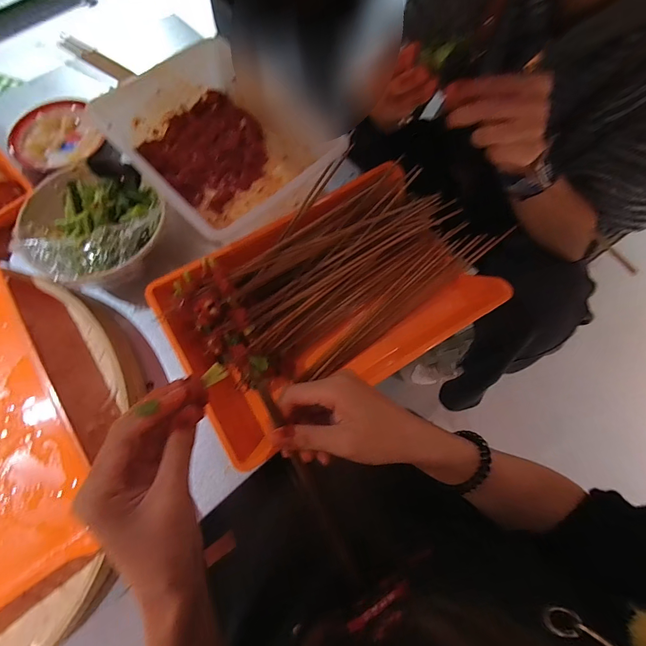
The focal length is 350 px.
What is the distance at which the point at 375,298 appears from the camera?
0.468 meters

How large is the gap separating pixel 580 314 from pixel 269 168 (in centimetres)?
52.7

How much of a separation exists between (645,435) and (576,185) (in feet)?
3.968

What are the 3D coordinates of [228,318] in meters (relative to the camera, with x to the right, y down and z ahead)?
(-0.109, -0.005, 0.394)

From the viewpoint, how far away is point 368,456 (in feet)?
0.905

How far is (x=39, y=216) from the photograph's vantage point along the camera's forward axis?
446 millimetres

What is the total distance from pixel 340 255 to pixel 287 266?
0.072m

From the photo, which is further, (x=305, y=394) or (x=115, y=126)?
(x=115, y=126)

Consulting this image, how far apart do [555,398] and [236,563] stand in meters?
1.337

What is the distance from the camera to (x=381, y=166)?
0.496 metres

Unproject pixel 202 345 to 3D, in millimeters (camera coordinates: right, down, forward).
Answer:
(-142, 26, 401)

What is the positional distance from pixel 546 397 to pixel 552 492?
1.209 meters

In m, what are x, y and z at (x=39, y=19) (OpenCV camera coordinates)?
(-1.235, -1.322, 1.488)

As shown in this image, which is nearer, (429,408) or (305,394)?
(305,394)

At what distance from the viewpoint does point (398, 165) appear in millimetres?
499

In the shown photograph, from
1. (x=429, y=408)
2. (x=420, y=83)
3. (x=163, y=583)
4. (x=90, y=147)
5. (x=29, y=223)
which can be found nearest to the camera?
(x=163, y=583)

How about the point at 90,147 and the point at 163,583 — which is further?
the point at 90,147

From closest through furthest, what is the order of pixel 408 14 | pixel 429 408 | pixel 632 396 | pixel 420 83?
pixel 420 83 < pixel 408 14 < pixel 429 408 < pixel 632 396

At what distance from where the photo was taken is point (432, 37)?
1.554 ft

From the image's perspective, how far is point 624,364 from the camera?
1.215m

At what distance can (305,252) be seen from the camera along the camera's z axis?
438 mm

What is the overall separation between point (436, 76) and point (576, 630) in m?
0.428

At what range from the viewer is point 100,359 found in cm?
41.9
